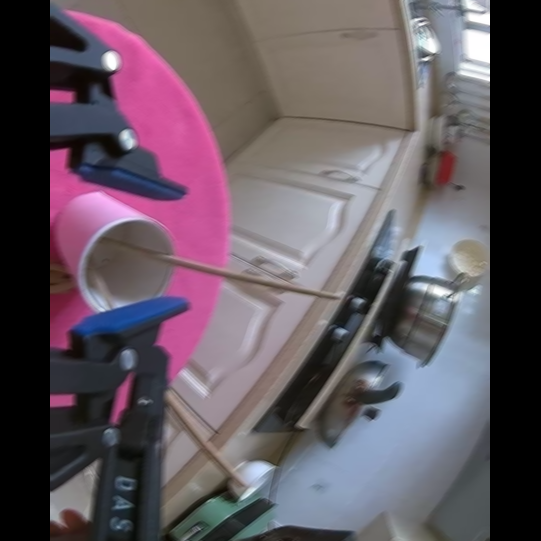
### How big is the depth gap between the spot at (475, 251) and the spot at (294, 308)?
It's 412 millimeters deeper.

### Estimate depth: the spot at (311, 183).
I'd say 881 millimeters.

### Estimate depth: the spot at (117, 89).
Estimated at 186 millimeters.

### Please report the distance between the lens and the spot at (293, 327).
Roughly 616 millimeters.

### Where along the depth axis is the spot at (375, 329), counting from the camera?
It's about 860 millimeters away.

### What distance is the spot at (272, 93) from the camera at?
It's roughly 1120 millimeters from the lens.

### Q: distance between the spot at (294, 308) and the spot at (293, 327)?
Looks like 50 millimeters.

